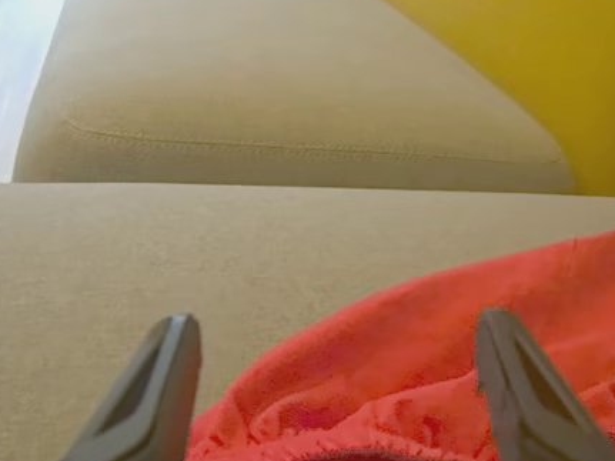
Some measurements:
1. how far away is the spot at <428, 420> from the camera in this shot
[1] 36.8 centimetres
[2] 23.6 centimetres
[3] 15.2 centimetres
[2] 23.6 centimetres
2. Depth reading at the spot at <552, 260>?
[1] 32.6 centimetres
[2] 15.1 centimetres
[1] 32.6 centimetres
3. Give me the depth of the spot at <607, 250>.
[1] 15.6 centimetres
[2] 73.1 centimetres
[3] 158.4 centimetres
[4] 33.7 centimetres
[4] 33.7 centimetres
4. Which lies at the greater depth: the spot at <169, 97> or the spot at <375, 49>?
[1] the spot at <169, 97>
[2] the spot at <375, 49>
[2] the spot at <375, 49>
